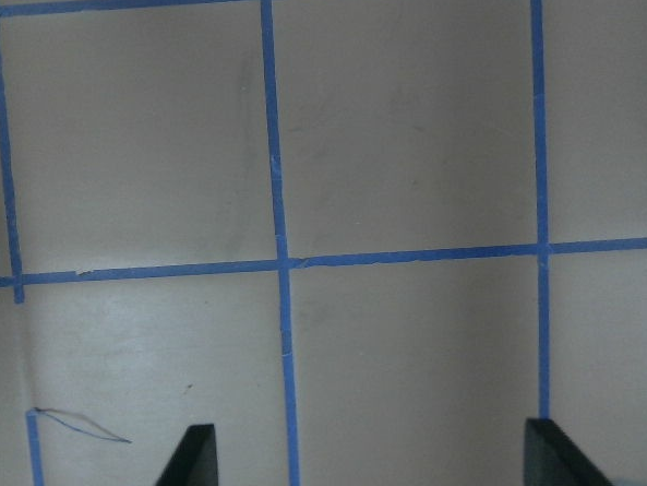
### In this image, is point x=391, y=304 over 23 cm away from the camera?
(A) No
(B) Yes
(B)

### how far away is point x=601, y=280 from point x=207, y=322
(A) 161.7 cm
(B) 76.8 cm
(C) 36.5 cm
(C)

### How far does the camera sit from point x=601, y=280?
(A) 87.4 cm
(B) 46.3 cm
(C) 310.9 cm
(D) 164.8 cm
(B)

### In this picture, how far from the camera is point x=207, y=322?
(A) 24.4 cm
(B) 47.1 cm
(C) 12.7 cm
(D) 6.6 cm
(B)

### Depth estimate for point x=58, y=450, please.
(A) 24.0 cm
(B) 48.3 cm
(B)

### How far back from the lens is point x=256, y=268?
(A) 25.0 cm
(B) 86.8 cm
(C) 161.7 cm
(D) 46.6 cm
(D)

